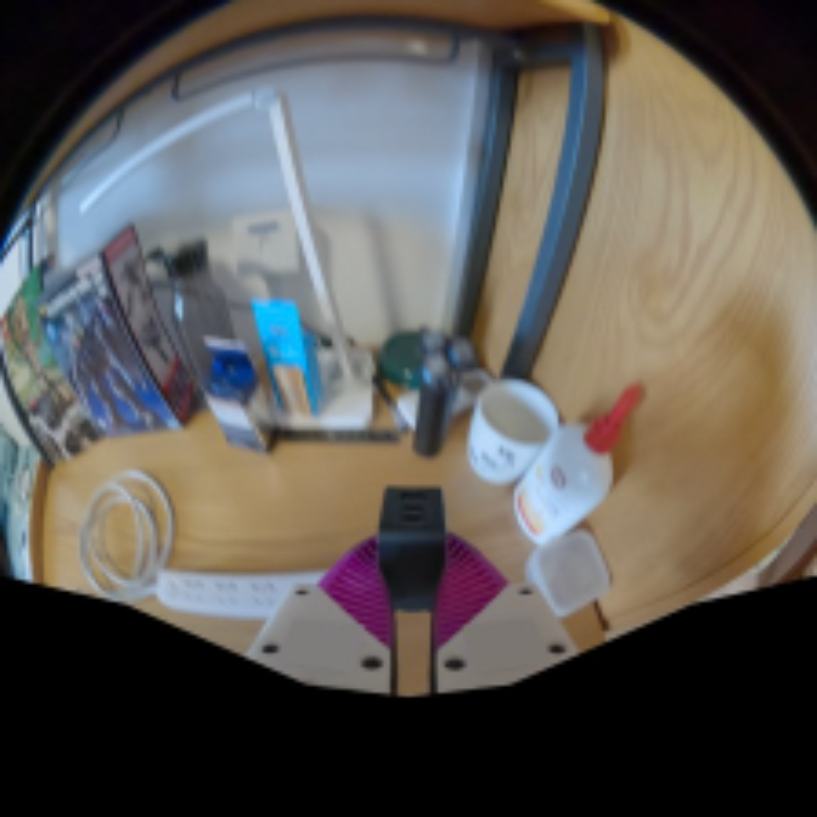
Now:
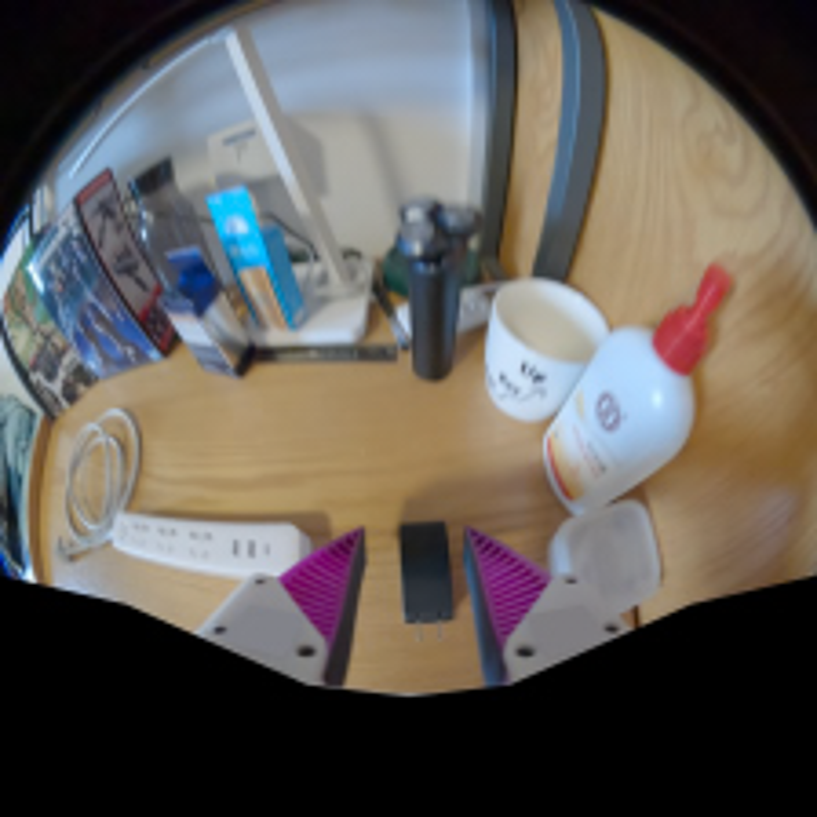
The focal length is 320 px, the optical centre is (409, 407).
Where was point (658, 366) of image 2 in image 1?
[588, 451]
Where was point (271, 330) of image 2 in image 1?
[295, 415]
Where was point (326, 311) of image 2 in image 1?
[341, 401]
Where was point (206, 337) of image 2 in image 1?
[245, 421]
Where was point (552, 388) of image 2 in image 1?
[519, 461]
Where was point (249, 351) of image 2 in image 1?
[275, 432]
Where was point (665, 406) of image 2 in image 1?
[593, 474]
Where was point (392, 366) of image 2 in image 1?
[395, 446]
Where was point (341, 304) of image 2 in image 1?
[352, 395]
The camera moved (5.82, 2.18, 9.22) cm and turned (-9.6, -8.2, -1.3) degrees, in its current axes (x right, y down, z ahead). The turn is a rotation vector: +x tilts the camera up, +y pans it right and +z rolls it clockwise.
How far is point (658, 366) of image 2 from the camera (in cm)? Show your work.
Same point in image 1: (588, 451)
Lens distortion: too large to triangulate
Depth ~ 11.2 cm
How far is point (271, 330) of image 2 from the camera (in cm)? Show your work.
Same point in image 1: (295, 415)
Lens distortion: too large to triangulate
Depth ~ 31.3 cm
